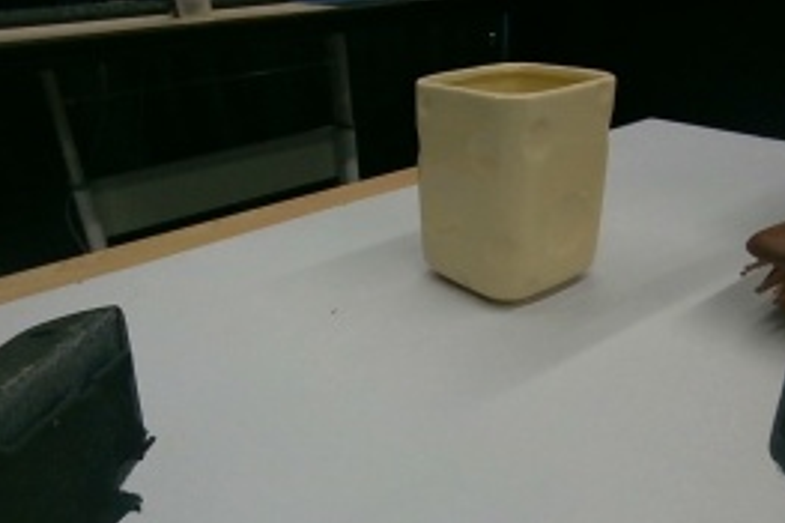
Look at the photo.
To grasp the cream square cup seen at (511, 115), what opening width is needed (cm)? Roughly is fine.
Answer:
10
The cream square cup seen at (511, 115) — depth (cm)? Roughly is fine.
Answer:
29
